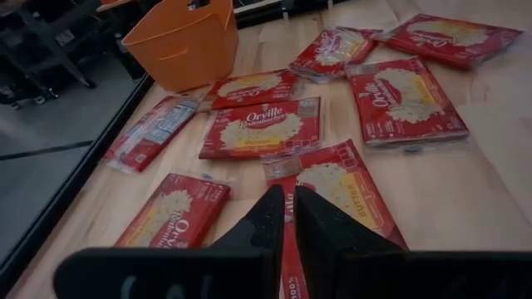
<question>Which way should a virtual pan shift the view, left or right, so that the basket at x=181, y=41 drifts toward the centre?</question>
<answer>Left.</answer>
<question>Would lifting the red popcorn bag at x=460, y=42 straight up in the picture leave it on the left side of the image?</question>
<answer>No.</answer>
